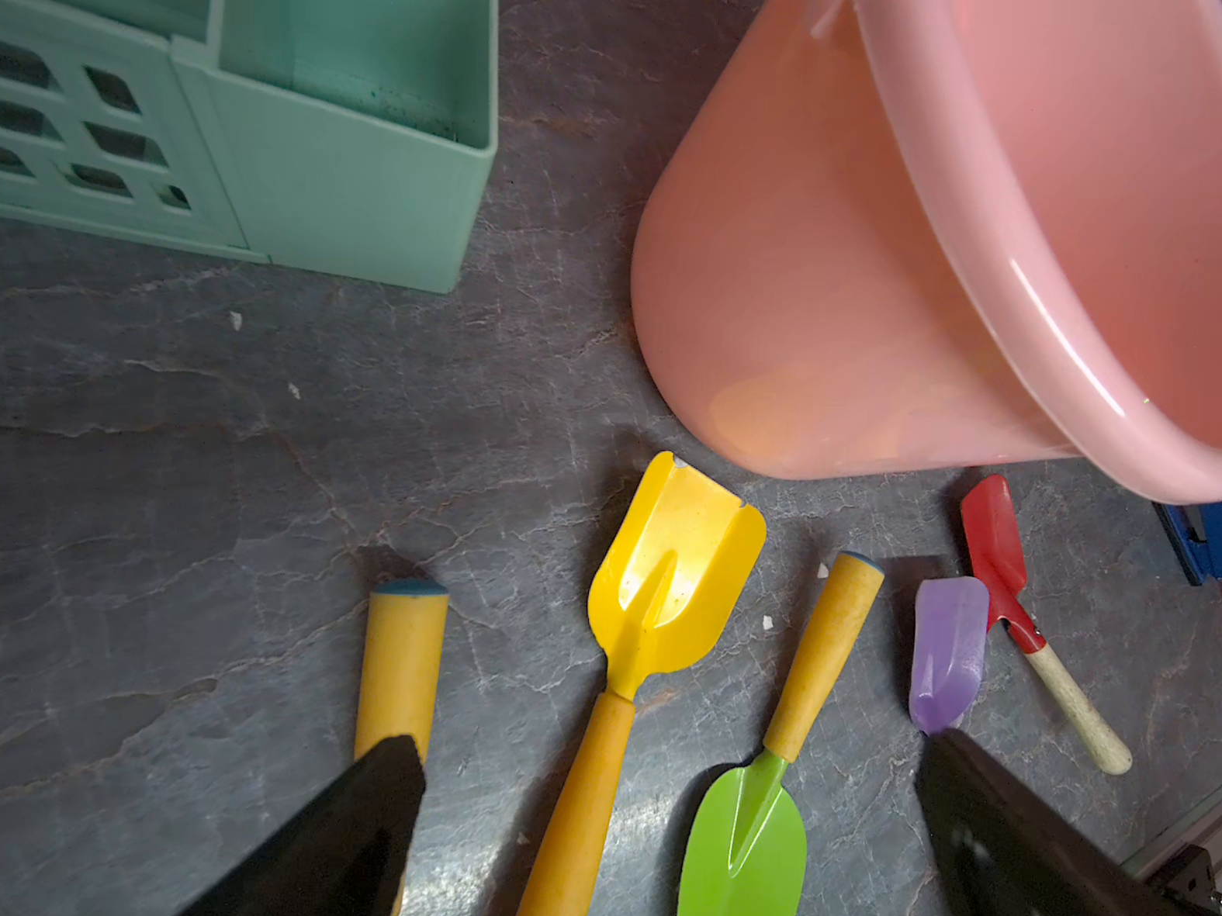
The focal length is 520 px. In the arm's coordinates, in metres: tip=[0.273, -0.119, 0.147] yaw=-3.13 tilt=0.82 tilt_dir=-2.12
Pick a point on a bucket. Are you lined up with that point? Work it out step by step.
Bucket: at (964, 237)
Going straight down, the gripper lands at: (503, 656)
Error right in the picture ≈ 0.039 m
Error up in the picture ≈ 0.087 m
Picture right, in the arm's axes = (cos(yaw), sin(yaw)) = (cos(-3.13), sin(-3.13)) = (-1.000, -0.012)
Picture up, in the arm's axes = (-sin(yaw), cos(yaw)) = (0.012, -1.000)
Move = error right × picture right + error up × picture up = 0.039 × (-1.000, -0.012) + 0.087 × (0.012, -1.000) = (-0.038, -0.087) m
Target = tip + move = (0.273, -0.119) + (-0.038, -0.087) = (0.235, -0.206) m
Length of the move = √((-0.038)² + (-0.087)²) = 0.095 m
Lined up (within 0.02 m)? 0.095 ≥ 0.02, so no
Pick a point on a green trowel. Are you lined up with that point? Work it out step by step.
Green trowel: at (746, 845)
Going straight down, the gripper lands at: (503, 656)
Error right in the picture ≈ 0.118 m
Error up in the picture ≈ -0.089 m
Picture right, in the arm's axes = (cos(yaw), sin(yaw)) = (cos(-3.13), sin(-3.13)) = (-1.000, -0.012)
Picture up, in the arm's axes = (-sin(yaw), cos(yaw)) = (0.012, -1.000)
Move = error right × picture right + error up × picture up = 0.118 × (-1.000, -0.012) + (-0.089) × (0.012, -1.000) = (-0.119, 0.088) m
Target = tip + move = (0.273, -0.119) + (-0.119, 0.088) = (0.154, -0.031) m
Length of the move = √((-0.119)² + 0.088²) = 0.148 m
Lined up (within 0.02 m)? 0.148 ≥ 0.02, so no
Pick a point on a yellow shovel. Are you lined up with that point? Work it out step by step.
Yellow shovel: at (684, 554)
Going straight down, the gripper lands at: (503, 656)
Error right in the picture ≈ 0.079 m
Error up in the picture ≈ 0.039 m
Picture right, in the arm's axes = (cos(yaw), sin(yaw)) = (cos(-3.13), sin(-3.13)) = (-1.000, -0.012)
Picture up, in the arm's axes = (-sin(yaw), cos(yaw)) = (0.012, -1.000)
Move = error right × picture right + error up × picture up = 0.079 × (-1.000, -0.012) + 0.039 × (0.012, -1.000) = (-0.079, -0.040) m
Target = tip + move = (0.273, -0.119) + (-0.079, -0.040) = (0.194, -0.159) m
Length of the move = √((-0.079)² + (-0.040)²) = 0.089 m
Lined up (within 0.02 m)? 0.089 ≥ 0.02, so no
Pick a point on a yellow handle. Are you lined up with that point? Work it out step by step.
Yellow handle: at (855, 579)
Going straight down, the gripper lands at: (503, 656)
Error right in the picture ≈ 0.166 m
Error up in the picture ≈ 0.027 m
Picture right, in the arm's axes = (cos(yaw), sin(yaw)) = (cos(-3.13), sin(-3.13)) = (-1.000, -0.012)
Picture up, in the arm's axes = (-sin(yaw), cos(yaw)) = (0.012, -1.000)
Move = error right × picture right + error up × picture up = 0.166 × (-1.000, -0.012) + 0.027 × (0.012, -1.000) = (-0.166, -0.029) m
Target = tip + move = (0.273, -0.119) + (-0.166, -0.029) = (0.107, -0.148) m
Length of the move = √((-0.166)² + (-0.029)²) = 0.169 m
Lined up (within 0.02 m)? 0.169 ≥ 0.02, so no
